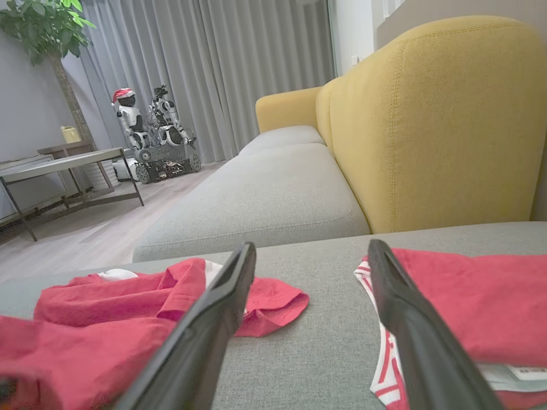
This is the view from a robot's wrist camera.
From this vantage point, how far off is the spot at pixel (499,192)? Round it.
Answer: Approx. 0.5 metres
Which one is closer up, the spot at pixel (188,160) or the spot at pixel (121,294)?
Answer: The spot at pixel (121,294)
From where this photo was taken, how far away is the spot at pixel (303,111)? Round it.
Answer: Approx. 2.8 metres
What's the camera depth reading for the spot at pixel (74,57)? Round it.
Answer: Approx. 3.5 metres
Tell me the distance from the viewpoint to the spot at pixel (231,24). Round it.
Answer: Approx. 3.4 metres
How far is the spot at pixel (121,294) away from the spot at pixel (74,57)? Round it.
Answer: Approx. 4.2 metres
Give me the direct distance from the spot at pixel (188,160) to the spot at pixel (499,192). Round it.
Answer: Approx. 3.3 metres
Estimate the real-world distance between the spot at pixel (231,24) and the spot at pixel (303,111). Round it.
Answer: Approx. 1.5 metres
